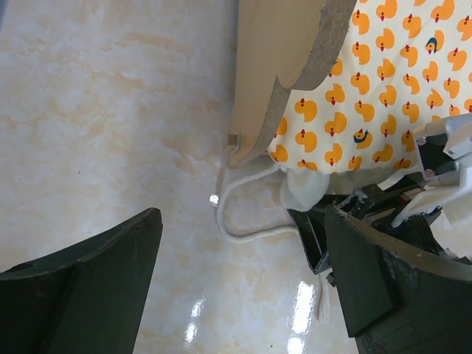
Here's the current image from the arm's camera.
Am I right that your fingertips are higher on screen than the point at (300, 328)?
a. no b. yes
b
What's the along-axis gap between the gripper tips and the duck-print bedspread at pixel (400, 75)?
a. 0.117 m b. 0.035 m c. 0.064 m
a
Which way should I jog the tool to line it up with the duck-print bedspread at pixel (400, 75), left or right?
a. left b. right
b
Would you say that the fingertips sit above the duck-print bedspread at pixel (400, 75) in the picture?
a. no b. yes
a
